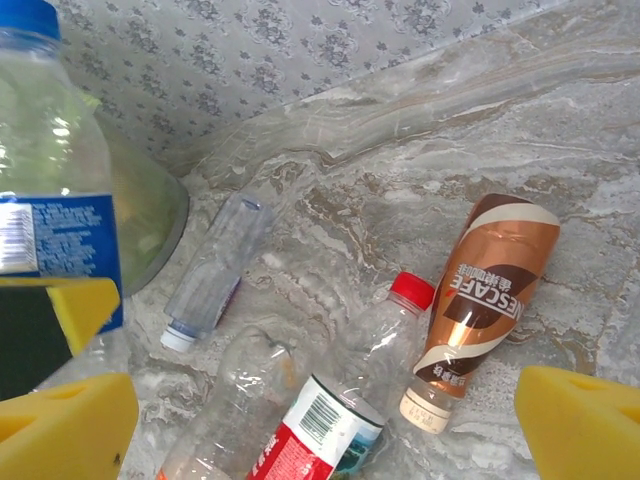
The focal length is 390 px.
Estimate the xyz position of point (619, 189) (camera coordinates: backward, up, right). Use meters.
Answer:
(-0.283, 0.037, 0.218)

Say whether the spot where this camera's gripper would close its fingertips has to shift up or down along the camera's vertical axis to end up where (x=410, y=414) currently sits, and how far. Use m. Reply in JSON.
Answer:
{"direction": "down", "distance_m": 0.080}

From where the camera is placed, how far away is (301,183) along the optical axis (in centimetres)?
47.0

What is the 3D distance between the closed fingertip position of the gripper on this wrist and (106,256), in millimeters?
163

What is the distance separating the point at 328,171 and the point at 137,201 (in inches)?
9.82

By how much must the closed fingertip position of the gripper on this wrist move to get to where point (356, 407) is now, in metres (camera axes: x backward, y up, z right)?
(-0.160, -0.073, 0.022)

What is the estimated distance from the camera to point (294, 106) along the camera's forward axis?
0.56 m

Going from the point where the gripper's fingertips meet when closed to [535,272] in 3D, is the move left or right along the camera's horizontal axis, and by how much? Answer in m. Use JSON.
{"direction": "right", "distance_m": 0.137}

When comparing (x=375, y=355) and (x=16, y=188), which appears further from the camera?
(x=375, y=355)

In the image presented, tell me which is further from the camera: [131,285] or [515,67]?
[131,285]

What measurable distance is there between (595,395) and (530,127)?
1.084ft

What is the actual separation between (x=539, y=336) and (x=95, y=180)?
293 millimetres

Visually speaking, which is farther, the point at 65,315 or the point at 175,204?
the point at 175,204

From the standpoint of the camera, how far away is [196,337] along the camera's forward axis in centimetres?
44.0

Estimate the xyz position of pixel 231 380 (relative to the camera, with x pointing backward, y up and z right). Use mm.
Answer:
(-306, -110, -71)

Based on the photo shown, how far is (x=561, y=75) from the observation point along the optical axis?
35.3 cm

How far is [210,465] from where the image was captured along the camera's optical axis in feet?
0.95

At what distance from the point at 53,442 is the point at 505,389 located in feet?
0.88

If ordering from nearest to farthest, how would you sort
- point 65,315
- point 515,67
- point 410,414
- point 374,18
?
point 65,315, point 410,414, point 515,67, point 374,18

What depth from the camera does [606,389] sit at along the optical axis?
0.07 m

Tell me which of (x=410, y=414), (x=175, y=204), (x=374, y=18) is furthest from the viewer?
(x=175, y=204)

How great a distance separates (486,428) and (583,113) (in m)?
0.27

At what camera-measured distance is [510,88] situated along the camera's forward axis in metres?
0.38

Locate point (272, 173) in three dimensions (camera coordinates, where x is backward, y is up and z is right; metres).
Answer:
(-0.508, 0.087, -0.063)

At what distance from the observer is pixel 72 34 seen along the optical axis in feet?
1.78

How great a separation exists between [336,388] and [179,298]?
0.21 metres

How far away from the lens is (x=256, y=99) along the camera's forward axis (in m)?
0.60
